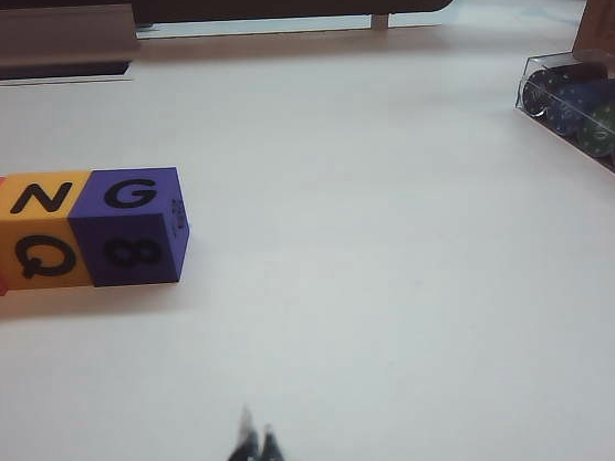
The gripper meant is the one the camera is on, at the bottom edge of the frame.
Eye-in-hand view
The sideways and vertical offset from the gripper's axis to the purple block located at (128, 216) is 90 millimeters to the left and 44 millimeters down.
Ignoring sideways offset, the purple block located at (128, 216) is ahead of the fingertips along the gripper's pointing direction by 176 millimeters.
